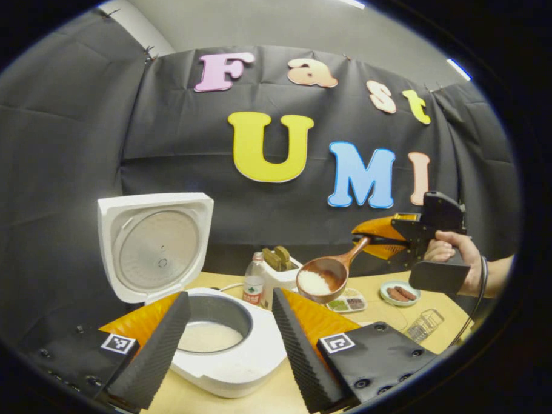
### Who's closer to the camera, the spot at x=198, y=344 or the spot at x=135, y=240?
the spot at x=135, y=240

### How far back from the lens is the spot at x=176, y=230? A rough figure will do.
35 centimetres

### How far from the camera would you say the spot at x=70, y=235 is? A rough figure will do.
39 centimetres

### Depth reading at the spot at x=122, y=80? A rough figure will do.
52 centimetres

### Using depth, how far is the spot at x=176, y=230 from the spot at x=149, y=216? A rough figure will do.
9 centimetres

